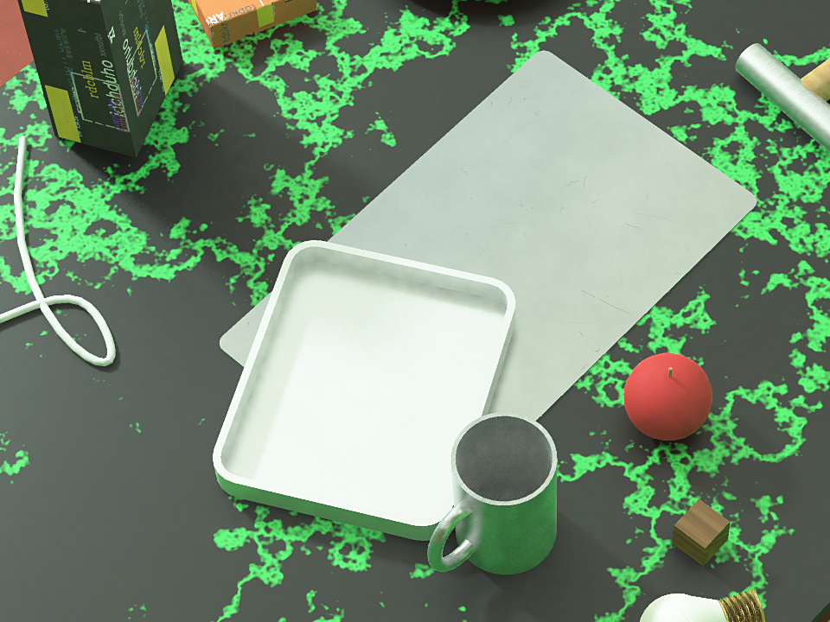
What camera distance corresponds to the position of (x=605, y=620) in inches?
68.69

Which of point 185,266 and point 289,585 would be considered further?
point 185,266

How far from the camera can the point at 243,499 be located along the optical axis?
1805 mm

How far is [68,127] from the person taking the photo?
77.10 inches

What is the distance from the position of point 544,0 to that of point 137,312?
16.23 inches

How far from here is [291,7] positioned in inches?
79.27

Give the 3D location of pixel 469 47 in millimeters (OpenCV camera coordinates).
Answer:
(42, -204, 2005)

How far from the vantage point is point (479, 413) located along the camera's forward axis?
180.6 centimetres

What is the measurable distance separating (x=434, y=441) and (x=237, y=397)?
142mm

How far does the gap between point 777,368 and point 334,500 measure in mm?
332

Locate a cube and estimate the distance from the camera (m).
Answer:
[700,532], 1.746 m

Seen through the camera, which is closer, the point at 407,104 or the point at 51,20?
the point at 51,20

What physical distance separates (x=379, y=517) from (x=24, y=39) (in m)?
1.542

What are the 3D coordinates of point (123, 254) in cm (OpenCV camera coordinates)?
(-21.6, -4.2, 191.7)

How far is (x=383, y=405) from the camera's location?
72.25 inches

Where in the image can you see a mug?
(500, 473)

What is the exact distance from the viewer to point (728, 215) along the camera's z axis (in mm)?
1911

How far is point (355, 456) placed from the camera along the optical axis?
181.4cm

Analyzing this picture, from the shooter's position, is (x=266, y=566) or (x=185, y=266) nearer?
(x=266, y=566)
